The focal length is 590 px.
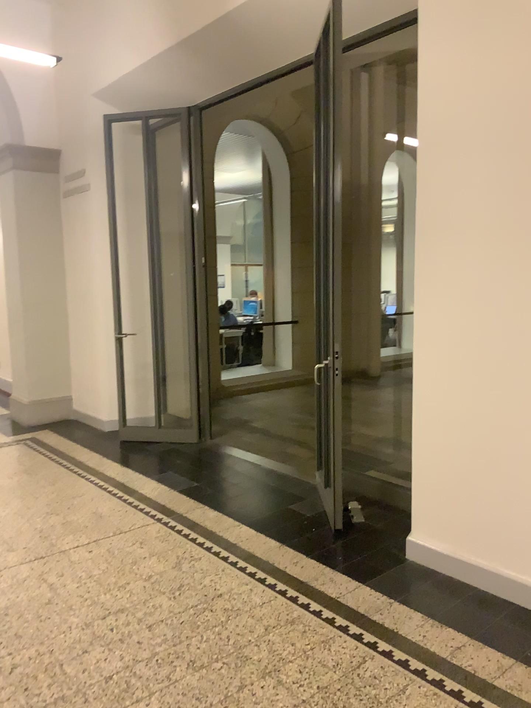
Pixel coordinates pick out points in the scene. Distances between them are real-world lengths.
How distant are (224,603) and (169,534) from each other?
2.90 ft

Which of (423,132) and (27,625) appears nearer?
(27,625)

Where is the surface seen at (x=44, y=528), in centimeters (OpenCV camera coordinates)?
(-139, 115, 370)

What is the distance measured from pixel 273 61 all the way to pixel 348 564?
3561 mm

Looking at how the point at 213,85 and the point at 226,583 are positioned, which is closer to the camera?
the point at 226,583

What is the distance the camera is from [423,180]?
303cm

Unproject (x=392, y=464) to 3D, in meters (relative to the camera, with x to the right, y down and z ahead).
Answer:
(0.96, 0.88, 4.38)

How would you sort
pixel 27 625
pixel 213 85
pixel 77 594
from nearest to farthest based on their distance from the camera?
pixel 27 625 → pixel 77 594 → pixel 213 85

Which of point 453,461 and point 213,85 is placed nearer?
point 453,461

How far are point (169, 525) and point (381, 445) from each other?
1.89 m

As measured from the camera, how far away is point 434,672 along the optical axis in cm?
227

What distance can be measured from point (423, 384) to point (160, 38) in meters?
3.54

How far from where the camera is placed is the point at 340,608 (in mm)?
2738

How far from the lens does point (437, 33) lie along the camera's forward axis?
2904 millimetres

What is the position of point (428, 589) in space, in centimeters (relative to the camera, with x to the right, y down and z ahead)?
(80, 119, 288)

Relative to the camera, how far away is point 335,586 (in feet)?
9.63

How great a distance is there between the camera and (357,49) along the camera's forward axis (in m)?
4.09

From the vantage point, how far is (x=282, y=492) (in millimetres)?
4227

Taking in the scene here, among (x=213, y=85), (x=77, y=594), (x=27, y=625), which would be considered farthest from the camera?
(x=213, y=85)

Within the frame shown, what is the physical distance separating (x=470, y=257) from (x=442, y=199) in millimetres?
337

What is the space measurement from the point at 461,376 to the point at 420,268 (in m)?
0.60

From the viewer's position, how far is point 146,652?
2436 millimetres

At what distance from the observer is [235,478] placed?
4551 mm
